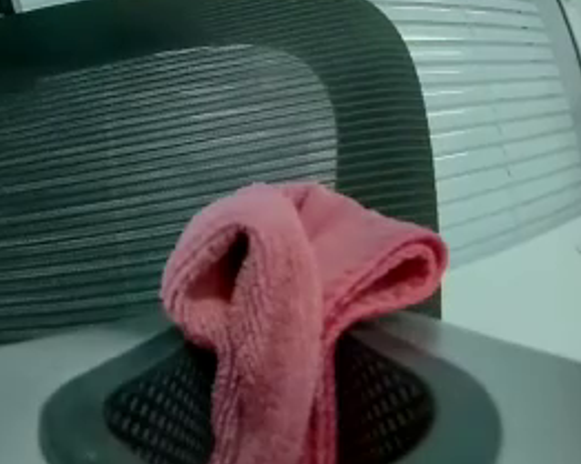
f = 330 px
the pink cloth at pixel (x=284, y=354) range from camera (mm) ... 79
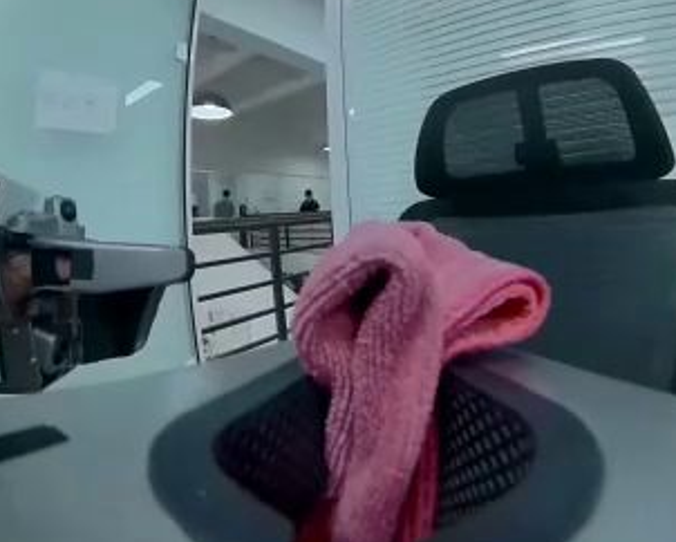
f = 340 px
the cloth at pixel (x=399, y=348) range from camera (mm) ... 82
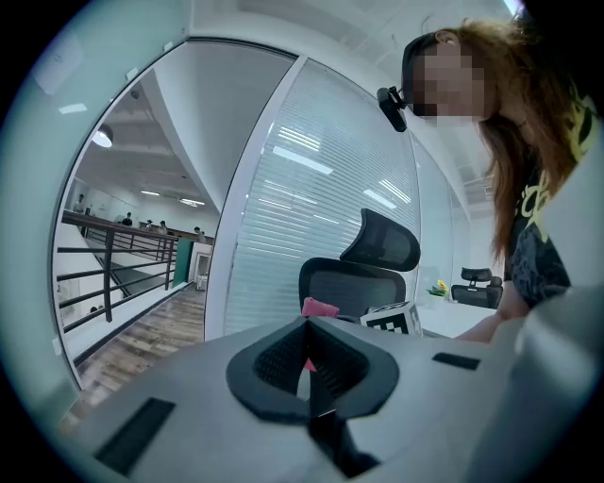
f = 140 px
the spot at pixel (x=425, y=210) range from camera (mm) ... 908
